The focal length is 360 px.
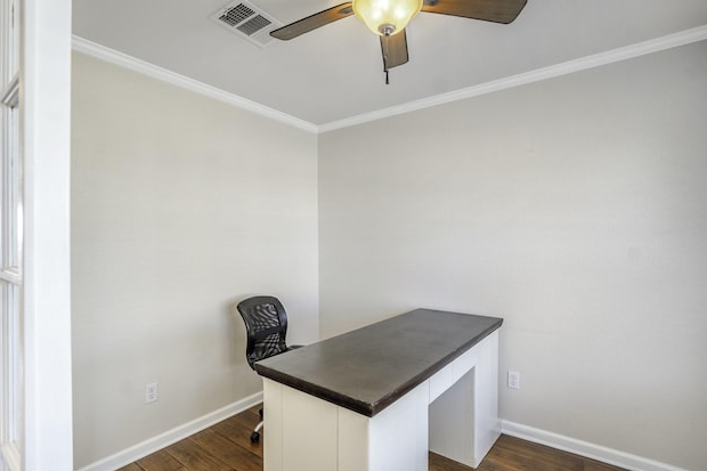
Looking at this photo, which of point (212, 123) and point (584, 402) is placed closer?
point (584, 402)

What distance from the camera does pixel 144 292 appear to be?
2.36m

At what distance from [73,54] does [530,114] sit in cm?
291

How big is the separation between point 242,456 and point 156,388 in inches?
28.6

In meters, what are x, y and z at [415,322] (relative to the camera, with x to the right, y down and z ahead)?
(0.42, 0.59, 2.47)

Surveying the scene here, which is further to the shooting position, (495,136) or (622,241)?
(495,136)

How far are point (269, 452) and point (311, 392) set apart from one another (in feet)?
1.48

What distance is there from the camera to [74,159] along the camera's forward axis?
207cm

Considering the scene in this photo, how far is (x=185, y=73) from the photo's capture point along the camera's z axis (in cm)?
250

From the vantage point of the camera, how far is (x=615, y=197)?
2.27 m

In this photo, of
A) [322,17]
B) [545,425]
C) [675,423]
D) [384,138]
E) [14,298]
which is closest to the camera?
[14,298]

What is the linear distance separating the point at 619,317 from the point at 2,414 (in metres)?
2.82

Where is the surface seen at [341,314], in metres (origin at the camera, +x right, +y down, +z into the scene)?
(-0.12, 0.77, 3.53)

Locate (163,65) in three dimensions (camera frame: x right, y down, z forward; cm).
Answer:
(-125, -112, 238)

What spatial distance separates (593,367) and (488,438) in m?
0.81

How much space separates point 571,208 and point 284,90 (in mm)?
2241

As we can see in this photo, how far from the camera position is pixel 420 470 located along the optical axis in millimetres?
1585

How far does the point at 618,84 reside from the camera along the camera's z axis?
228 centimetres

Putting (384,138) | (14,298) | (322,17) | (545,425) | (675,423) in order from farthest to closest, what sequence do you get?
(384,138), (545,425), (675,423), (322,17), (14,298)

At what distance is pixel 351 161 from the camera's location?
3.48 meters

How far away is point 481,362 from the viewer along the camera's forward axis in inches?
91.4

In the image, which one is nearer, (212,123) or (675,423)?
(675,423)

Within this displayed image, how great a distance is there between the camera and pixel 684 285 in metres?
2.08
